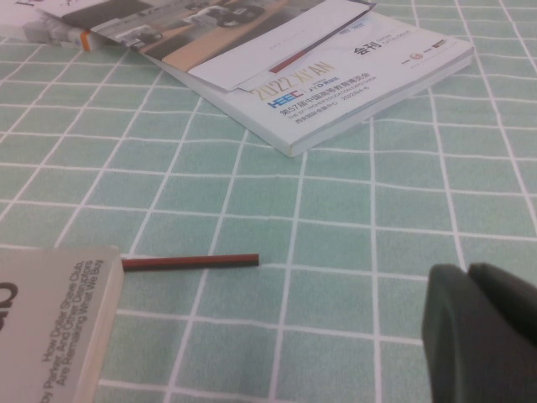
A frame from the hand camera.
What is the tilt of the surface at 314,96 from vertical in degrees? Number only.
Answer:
89
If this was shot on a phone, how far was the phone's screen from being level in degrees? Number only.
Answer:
49
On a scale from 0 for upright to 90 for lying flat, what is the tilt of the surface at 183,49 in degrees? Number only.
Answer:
88
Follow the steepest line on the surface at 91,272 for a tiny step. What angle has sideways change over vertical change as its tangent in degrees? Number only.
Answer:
87
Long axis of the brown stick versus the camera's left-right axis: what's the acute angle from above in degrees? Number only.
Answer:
2
